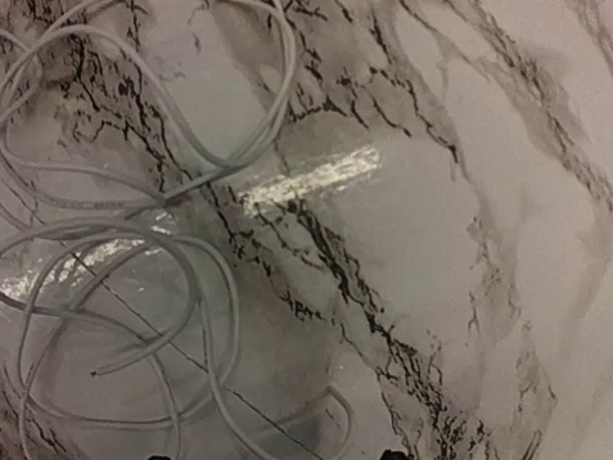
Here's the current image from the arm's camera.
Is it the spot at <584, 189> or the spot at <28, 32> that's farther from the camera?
the spot at <584, 189>

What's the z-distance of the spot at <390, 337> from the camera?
0.123 meters

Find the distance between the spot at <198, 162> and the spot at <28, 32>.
0.065 meters

